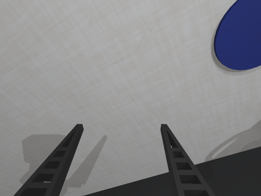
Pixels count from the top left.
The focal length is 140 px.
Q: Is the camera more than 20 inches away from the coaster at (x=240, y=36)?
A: no
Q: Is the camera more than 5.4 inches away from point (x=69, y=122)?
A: yes
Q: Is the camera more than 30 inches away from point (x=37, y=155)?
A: no
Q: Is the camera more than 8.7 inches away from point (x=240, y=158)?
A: yes
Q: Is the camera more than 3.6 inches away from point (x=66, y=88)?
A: yes
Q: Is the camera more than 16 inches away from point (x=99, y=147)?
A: no
